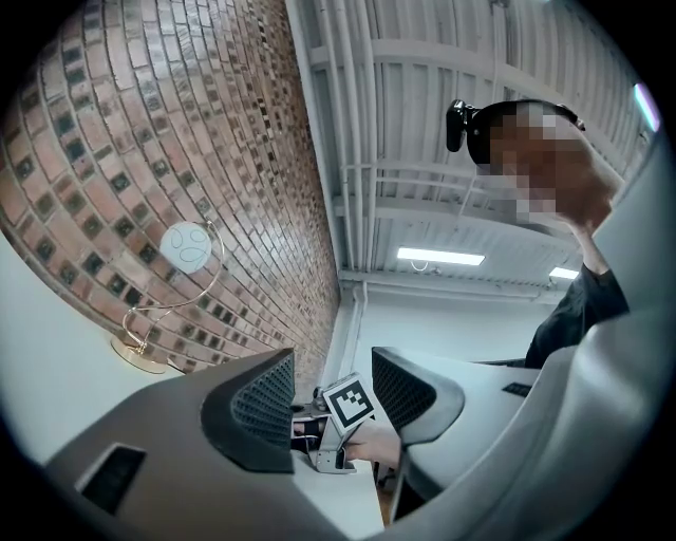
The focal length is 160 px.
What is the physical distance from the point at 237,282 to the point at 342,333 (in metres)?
2.695

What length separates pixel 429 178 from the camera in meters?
1.576

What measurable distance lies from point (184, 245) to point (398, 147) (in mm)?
2038

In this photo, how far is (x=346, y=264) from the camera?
10.013 ft

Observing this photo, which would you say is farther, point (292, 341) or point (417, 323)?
point (417, 323)

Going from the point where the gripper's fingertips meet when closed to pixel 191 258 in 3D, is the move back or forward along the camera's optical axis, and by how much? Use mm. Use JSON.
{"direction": "forward", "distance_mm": 196}

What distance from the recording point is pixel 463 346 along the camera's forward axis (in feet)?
7.759

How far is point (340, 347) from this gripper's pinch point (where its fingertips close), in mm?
3067

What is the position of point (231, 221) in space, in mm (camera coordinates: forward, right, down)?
(580, -411, -187)

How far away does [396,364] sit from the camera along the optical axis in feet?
0.269

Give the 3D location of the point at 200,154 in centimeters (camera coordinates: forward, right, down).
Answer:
(37.3, -44.1, -37.5)

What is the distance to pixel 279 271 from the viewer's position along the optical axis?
98.2 cm

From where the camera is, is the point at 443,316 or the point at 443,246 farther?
the point at 443,316

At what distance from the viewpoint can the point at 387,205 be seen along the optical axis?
1.899 m

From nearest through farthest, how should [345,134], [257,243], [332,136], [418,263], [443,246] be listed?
[257,243], [345,134], [332,136], [443,246], [418,263]

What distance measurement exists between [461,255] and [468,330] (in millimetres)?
1923

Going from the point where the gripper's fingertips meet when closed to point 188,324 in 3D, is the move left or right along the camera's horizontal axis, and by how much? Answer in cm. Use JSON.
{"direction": "left", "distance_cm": 50.4}

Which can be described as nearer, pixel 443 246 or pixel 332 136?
pixel 332 136

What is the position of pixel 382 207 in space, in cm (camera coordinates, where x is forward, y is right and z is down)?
(188.9, 63.6, -74.7)

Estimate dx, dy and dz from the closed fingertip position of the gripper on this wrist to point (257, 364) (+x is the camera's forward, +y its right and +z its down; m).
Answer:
(-0.032, -0.051, 0.002)

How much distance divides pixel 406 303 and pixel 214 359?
10.613 feet

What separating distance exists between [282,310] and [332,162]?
70.53 inches

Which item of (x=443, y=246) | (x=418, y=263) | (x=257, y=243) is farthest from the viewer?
(x=418, y=263)

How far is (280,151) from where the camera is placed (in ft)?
2.592

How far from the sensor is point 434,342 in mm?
2520

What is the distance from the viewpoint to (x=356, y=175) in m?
1.444

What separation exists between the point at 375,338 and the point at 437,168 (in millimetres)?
2765
